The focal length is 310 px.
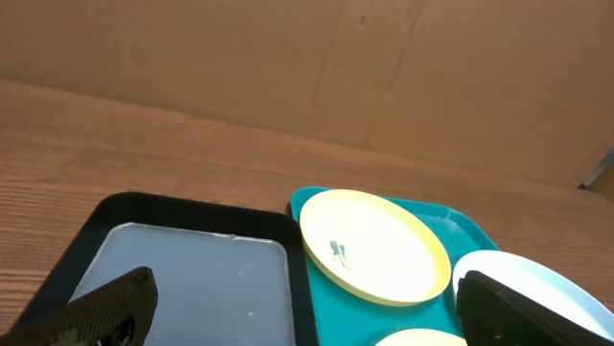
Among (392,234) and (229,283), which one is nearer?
(229,283)

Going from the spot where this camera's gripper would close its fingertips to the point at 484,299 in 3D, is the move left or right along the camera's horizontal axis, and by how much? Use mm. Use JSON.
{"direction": "right", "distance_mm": 48}

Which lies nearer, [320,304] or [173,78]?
[320,304]

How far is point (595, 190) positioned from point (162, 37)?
3.764ft

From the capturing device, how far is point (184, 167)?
42.4 centimetres

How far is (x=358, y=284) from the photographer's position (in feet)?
1.05

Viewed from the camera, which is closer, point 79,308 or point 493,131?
point 79,308

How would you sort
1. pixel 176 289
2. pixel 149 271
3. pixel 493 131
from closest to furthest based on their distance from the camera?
pixel 149 271, pixel 176 289, pixel 493 131

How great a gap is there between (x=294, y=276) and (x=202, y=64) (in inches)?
16.10

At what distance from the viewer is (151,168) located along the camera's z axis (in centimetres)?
40.1

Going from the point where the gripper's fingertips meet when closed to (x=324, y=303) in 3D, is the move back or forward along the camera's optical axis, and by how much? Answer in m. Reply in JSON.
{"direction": "forward", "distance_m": 0.201}

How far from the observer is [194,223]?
0.31 metres

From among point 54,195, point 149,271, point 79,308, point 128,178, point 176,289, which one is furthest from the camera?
point 128,178

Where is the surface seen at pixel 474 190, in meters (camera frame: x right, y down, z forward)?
(0.341, 0.034, 0.638)

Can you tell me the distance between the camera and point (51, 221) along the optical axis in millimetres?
289

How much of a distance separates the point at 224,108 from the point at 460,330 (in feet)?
1.64

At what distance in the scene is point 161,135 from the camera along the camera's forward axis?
1.584ft

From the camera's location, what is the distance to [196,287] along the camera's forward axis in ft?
0.87

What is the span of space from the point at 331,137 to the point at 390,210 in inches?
10.07

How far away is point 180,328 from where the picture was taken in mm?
233

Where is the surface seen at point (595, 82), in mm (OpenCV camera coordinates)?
(639, -205, 688)

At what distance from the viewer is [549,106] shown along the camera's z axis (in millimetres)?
701

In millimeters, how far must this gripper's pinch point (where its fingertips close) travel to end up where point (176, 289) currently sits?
206

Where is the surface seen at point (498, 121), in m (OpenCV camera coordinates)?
(0.429, -0.119, 0.699)

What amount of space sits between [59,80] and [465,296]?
0.65 metres

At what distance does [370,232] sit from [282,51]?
1.139 ft

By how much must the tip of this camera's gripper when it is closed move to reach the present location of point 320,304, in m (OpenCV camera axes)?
(0.013, 0.089, 0.199)
